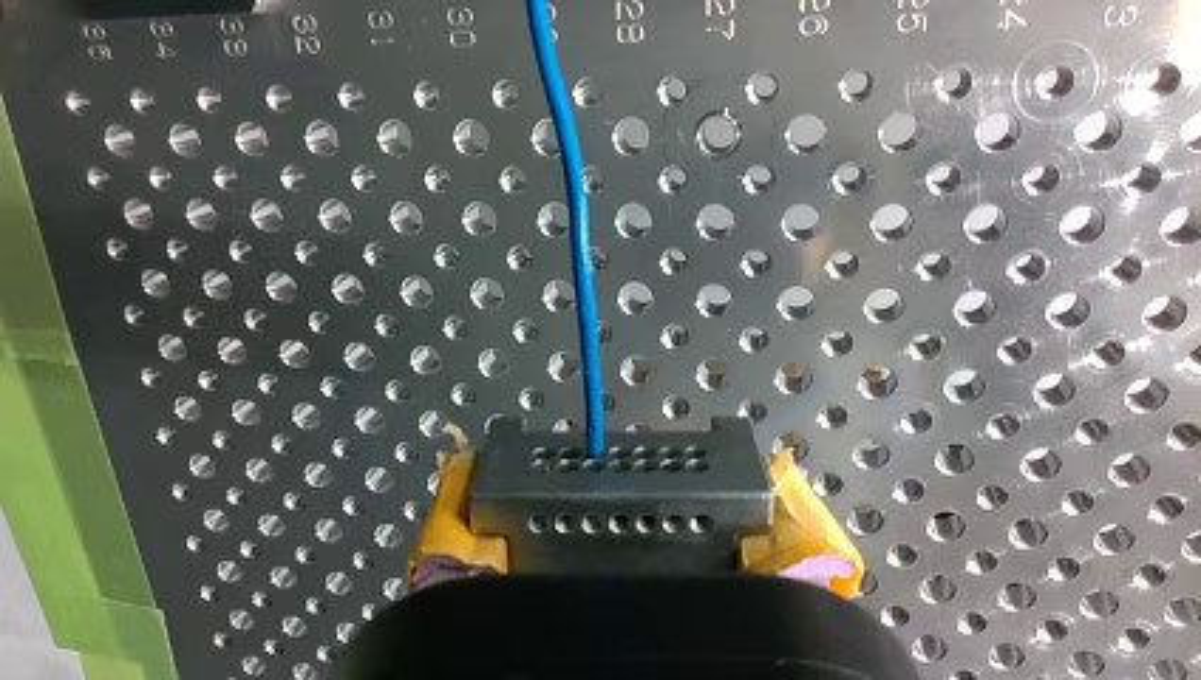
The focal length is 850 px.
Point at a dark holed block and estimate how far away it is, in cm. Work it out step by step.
Position in the image: (644, 511)
Opposite edges: (471, 498), (771, 494)
Span in the image = sqrt((771 - 471)^2 + (498 - 494)^2) = 300 px
True span ≈ 4.1 cm
Distance from the camera = focal length * true span / span in the image = 850 * 4.1 / 300 = 11.6 cm
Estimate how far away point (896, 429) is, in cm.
21.6
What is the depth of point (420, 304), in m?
0.231
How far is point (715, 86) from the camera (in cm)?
19.3
